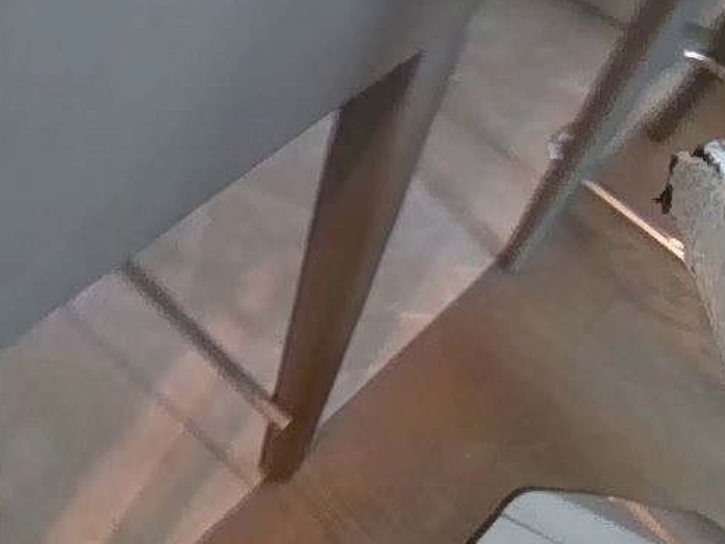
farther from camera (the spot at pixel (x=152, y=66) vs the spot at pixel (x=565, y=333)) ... the spot at pixel (x=565, y=333)
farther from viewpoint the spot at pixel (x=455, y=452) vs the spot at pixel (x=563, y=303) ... the spot at pixel (x=563, y=303)
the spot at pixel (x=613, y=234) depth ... 1.28 m
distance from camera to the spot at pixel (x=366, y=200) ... 0.58 m
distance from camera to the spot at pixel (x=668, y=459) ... 1.07 m
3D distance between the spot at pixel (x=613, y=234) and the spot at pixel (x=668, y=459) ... 0.32 m
